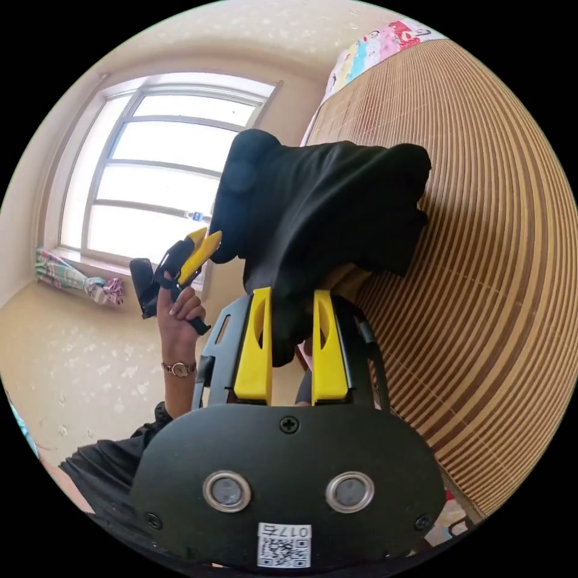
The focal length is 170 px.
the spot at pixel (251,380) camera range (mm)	64
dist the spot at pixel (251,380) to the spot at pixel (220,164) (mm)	1470
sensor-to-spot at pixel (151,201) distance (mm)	923
